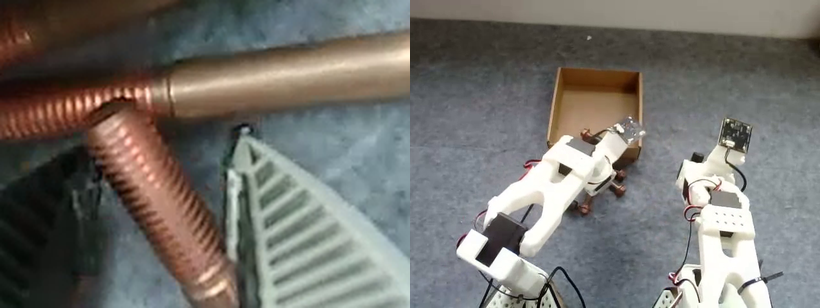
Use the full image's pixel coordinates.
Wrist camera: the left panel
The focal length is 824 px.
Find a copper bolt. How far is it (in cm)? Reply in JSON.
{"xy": [172, 226], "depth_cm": 12.2}
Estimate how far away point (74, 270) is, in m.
0.119
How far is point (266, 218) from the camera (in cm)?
10.8
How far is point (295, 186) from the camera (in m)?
0.112
